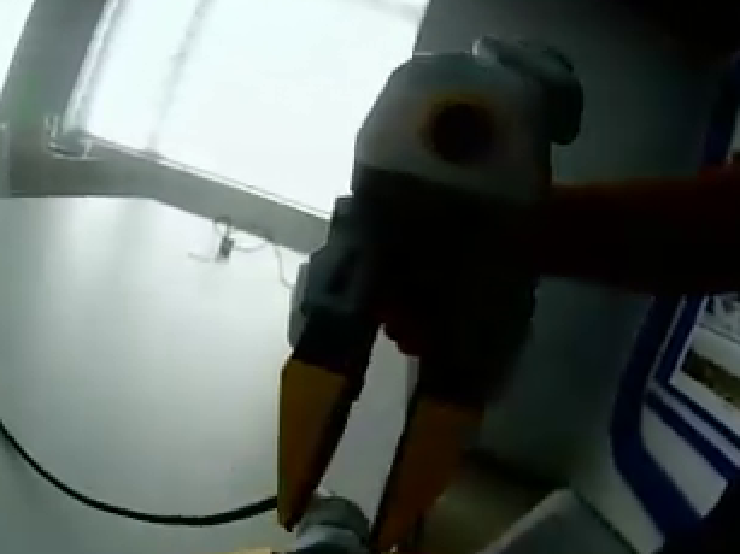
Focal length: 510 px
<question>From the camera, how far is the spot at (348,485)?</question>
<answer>52.3 cm</answer>
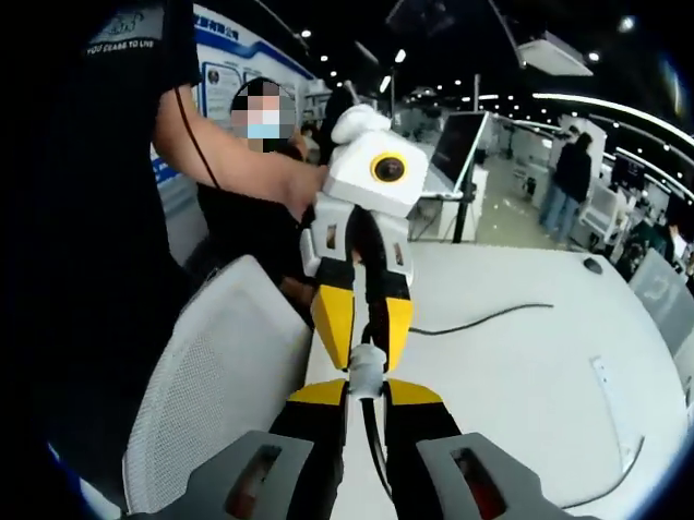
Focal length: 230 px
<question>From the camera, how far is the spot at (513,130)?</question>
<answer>323.5 cm</answer>
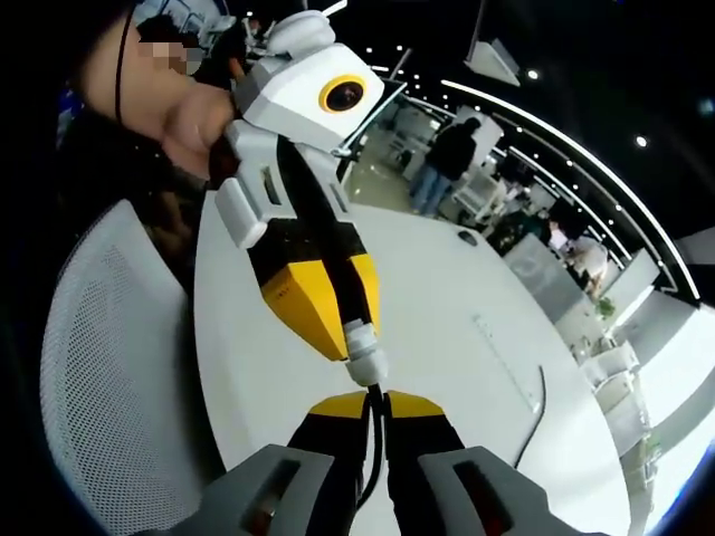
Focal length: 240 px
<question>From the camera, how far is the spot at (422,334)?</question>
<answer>43.8 cm</answer>
